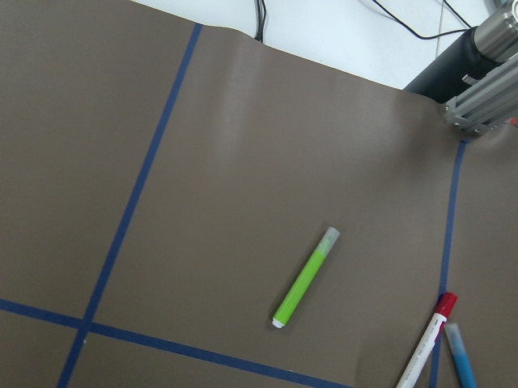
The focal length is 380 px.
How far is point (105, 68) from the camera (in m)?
0.467
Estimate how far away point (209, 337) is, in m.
0.413
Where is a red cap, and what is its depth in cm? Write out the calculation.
Pixel: (448, 299)
Opposite edges: (441, 315), (452, 292)
Apparent size = sqrt((452 - 441)^2 + (315 - 292)^2) = 25 px
Physical size ≈ 3.2 cm
Distance = focal length * physical size / apparent size = 380 * 3.2 / 25 = 48.6 cm
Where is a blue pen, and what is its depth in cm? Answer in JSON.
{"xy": [464, 371], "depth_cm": 44.3}
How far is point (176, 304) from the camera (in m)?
0.415
